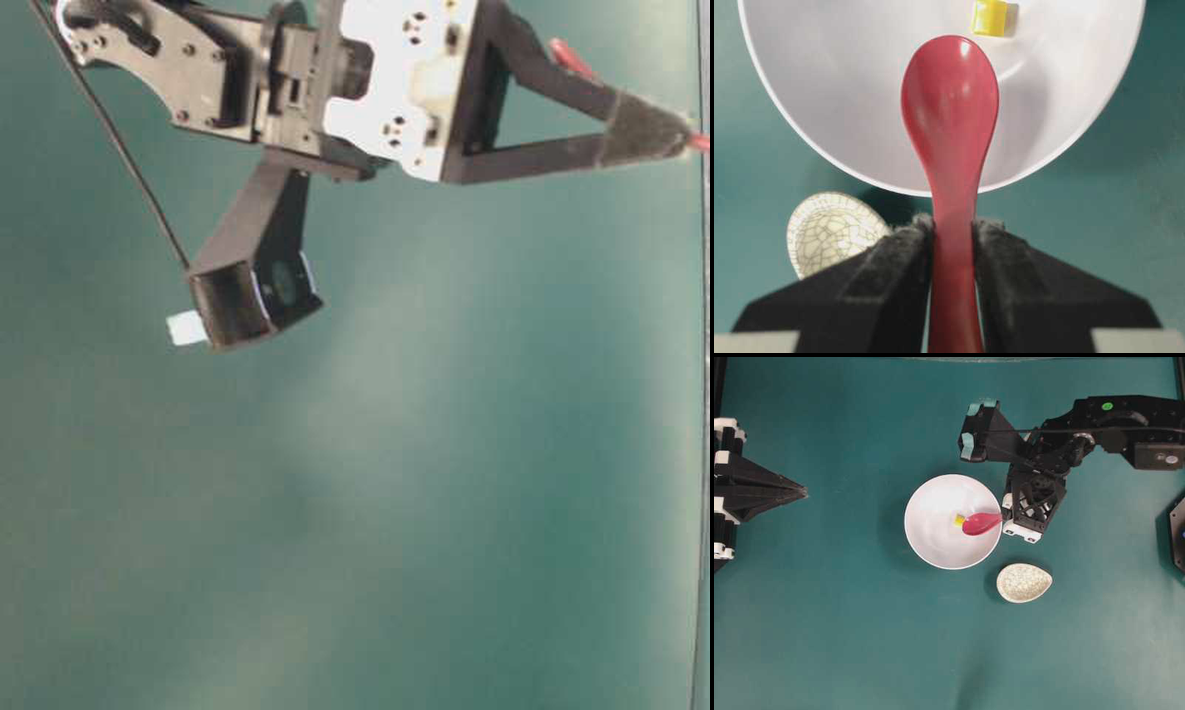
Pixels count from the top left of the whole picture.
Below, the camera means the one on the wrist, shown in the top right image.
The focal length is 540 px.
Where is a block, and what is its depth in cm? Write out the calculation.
Pixel: (990, 17)
Edges: (973, 15), (1005, 19)
Size in the image = √((1005 - 973)² + (19 - 15)²) = 32 px
Real size ≈ 1.4 cm
Distance from the camera = focal length · real size / size in the image = 540 · 1.4 / 32 = 23.6 cm
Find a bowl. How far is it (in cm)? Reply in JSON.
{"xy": [823, 82], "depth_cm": 23.5}
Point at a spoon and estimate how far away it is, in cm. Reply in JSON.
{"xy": [950, 108], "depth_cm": 17.9}
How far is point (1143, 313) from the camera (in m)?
0.08
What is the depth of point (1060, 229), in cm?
27.3
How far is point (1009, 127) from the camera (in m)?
0.23
